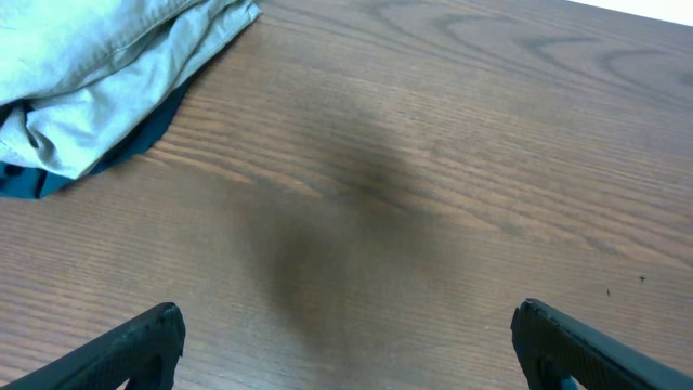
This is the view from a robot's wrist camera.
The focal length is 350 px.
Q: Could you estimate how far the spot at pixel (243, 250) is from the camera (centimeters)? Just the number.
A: 28.0
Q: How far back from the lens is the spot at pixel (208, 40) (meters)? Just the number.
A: 0.328
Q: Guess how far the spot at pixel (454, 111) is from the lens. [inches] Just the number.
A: 14.3
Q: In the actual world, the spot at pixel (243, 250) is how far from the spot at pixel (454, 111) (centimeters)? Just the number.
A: 24.7
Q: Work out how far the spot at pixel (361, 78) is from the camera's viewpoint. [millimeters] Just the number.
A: 368
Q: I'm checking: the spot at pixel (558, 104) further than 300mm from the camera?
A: Yes
